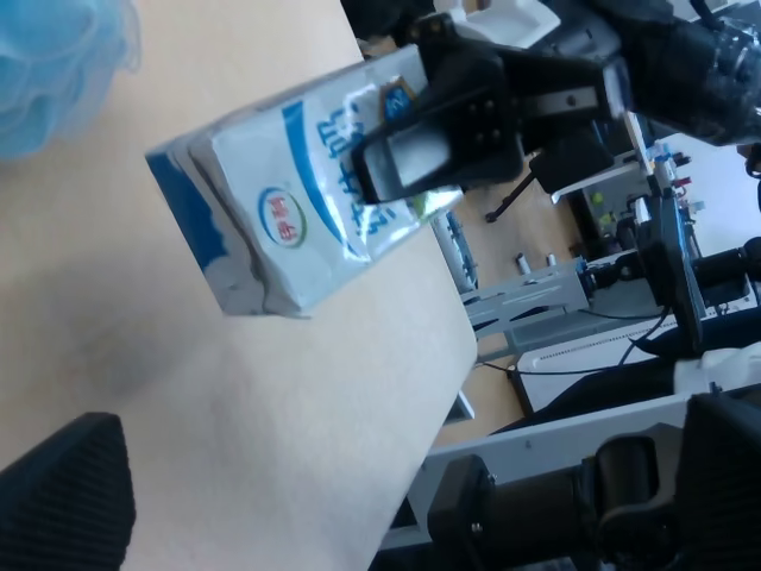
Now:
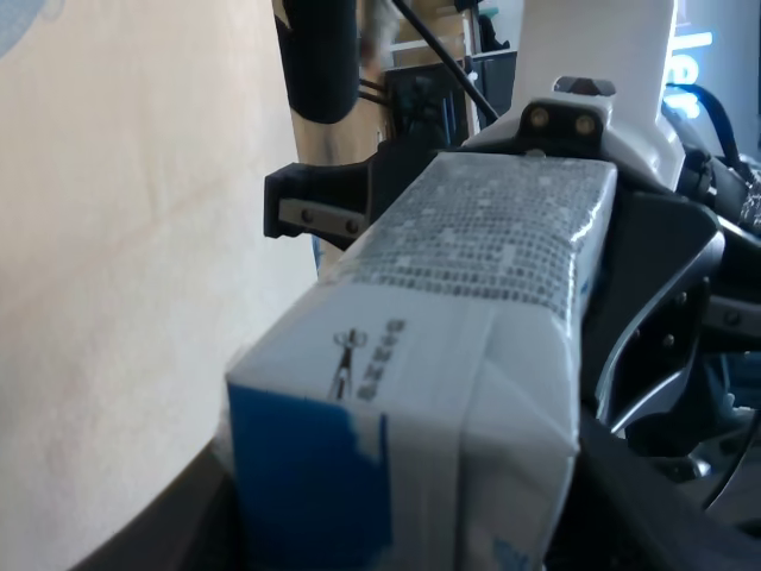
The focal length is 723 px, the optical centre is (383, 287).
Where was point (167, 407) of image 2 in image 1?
[312, 377]
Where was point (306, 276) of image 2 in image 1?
[437, 273]
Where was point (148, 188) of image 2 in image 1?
hidden
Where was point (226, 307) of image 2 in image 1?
[356, 299]
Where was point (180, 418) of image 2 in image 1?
[326, 386]
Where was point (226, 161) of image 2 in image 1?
hidden
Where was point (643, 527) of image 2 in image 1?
on the gripper
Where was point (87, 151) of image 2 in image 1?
hidden
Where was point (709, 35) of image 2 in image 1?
out of view
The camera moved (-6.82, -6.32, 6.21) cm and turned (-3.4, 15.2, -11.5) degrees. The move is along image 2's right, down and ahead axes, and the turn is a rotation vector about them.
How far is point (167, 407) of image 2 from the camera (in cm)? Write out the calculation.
In image 1: (312, 377)
Lens distortion: small
With the camera's turn undone = (312, 377) rotated by (3.4, -15.2, 11.5) degrees = (97, 301)
Parallax in y = 301 - 407 = -106 px
Pixels from centre = 301 - 287 = 14 px
Depth = (focal length * move down - pixels from centre * move ahead) / parallax = (723 * (-6.32) - 14 * 6.21) / (-106) = (-4569.36 - 86.94) / (-106) = -4656.3 / (-106) = 43.9 cm
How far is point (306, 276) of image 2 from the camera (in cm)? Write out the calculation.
In image 1: (437, 273)
Lens distortion: small
With the camera's turn undone = (437, 273) rotated by (3.4, -15.2, 11.5) degrees = (251, 221)
Parallax in x = 251 - 306 = -55 px
Pixels from centre = 251 - 383 = -132 px
Depth = (focal length * move right - pixels from centre * move ahead) / parallax = (723 * (-6.82) - (-132) * 6.21) / (-55) = (-4930.86 - (-819.72)) / (-55) = -4111.14 / (-55) = 74.7 cm
